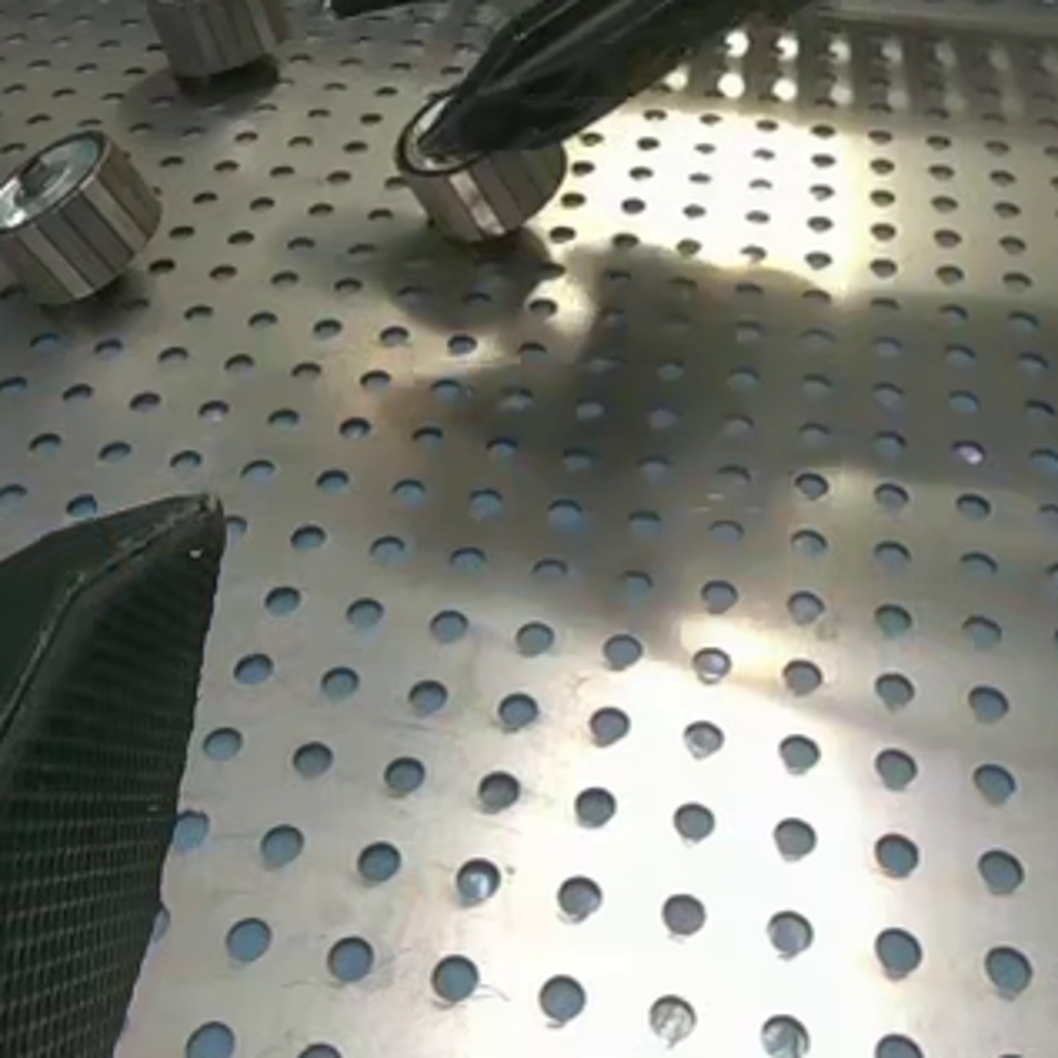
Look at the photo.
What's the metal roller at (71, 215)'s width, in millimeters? about 34 mm
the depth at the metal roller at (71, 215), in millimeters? about 275 mm
